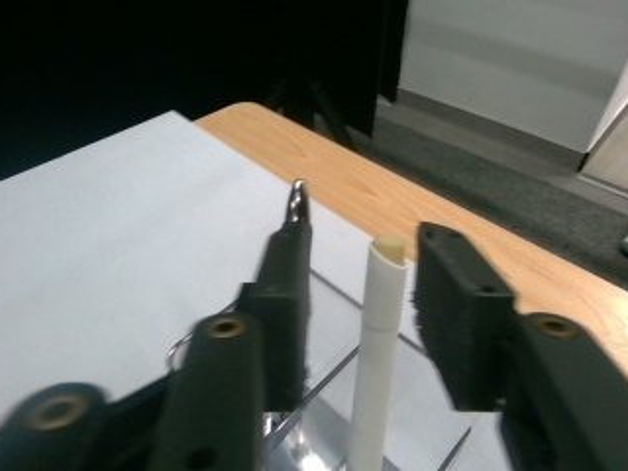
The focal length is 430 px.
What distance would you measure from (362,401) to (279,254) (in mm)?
77

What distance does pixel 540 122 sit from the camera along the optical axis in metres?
1.514

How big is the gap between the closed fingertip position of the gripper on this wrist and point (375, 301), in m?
0.022

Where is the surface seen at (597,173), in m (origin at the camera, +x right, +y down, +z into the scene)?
(1.007, -0.219, 1.477)

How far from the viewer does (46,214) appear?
1.144ft

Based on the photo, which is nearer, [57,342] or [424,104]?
[57,342]

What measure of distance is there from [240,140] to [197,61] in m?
0.776

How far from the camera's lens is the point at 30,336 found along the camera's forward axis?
26.5 centimetres

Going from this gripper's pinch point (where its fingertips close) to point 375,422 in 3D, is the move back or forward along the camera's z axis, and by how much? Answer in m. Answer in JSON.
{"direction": "forward", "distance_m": 0.031}

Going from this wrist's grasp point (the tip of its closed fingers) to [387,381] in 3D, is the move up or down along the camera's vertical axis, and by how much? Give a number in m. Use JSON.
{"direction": "down", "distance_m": 0.040}

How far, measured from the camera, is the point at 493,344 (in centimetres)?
7.4

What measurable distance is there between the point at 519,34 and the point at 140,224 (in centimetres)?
151.0

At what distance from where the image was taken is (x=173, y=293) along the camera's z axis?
287 mm

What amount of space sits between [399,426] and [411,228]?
0.176m

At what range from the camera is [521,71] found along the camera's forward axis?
4.823ft

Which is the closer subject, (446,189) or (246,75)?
(246,75)

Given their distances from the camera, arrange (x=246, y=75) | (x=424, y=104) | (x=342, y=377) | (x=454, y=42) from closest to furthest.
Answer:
(x=342, y=377) → (x=246, y=75) → (x=454, y=42) → (x=424, y=104)

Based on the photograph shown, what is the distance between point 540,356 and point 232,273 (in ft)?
0.838

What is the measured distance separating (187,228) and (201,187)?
5.2cm

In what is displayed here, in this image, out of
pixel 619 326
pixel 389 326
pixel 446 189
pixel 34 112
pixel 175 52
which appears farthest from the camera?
pixel 446 189

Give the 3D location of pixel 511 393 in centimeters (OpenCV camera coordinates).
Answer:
(3.3, 2.7, 7.1)

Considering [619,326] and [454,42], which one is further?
[454,42]

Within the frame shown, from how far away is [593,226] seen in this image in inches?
50.44

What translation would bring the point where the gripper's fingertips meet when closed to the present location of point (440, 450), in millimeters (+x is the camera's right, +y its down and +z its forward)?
(52, 100, 100)

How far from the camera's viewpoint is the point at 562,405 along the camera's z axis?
0.053 metres

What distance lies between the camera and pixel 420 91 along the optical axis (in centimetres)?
181.0

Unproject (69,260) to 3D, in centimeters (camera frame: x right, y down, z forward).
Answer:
(-17.7, 1.8, 31.2)
